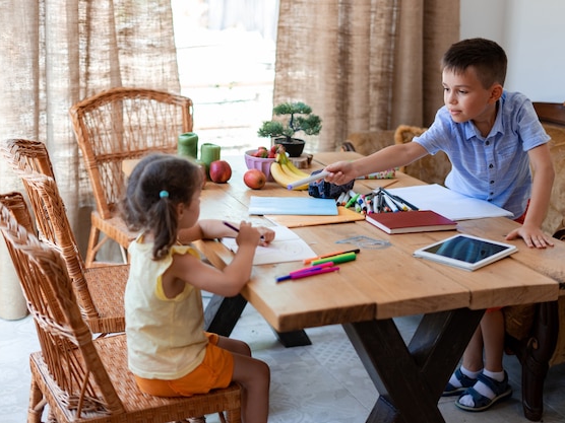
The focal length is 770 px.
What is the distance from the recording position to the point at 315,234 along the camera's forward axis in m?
2.09

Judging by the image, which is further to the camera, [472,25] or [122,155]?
[472,25]

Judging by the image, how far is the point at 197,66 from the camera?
12.0ft

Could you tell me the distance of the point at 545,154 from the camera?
2273 millimetres

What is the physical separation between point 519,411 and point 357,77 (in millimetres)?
1806

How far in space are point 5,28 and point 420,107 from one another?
2010 mm

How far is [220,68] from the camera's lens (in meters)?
3.68

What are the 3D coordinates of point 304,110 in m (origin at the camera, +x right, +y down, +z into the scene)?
(0.08, -0.36, 2.74)

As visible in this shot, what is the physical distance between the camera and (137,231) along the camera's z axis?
178 cm

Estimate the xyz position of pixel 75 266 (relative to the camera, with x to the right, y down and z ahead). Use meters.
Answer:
(-0.58, 0.15, 2.14)

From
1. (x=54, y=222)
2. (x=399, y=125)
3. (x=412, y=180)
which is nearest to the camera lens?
(x=54, y=222)

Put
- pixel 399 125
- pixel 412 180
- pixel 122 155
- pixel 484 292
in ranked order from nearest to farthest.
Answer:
pixel 484 292, pixel 412 180, pixel 122 155, pixel 399 125

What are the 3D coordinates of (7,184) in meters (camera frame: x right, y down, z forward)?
(-1.13, -0.11, 3.16)

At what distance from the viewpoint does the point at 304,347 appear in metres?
3.05

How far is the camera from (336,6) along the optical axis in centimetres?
359

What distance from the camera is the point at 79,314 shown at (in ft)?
5.28

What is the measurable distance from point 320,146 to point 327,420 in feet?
5.35

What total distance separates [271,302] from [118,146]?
1.92m

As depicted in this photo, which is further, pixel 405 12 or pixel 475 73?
pixel 405 12

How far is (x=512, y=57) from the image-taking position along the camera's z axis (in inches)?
155

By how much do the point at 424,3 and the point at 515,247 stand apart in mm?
2217

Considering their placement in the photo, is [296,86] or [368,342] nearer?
[368,342]

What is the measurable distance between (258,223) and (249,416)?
55cm
